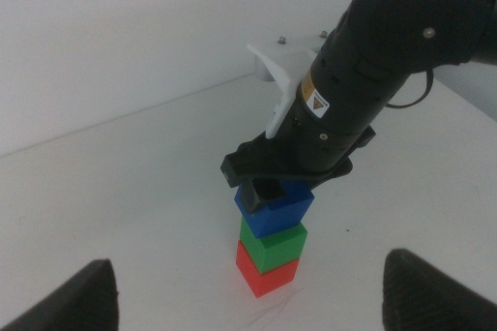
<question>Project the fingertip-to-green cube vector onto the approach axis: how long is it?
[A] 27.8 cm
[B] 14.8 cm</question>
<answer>A</answer>
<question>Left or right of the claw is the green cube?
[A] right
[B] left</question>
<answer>A</answer>
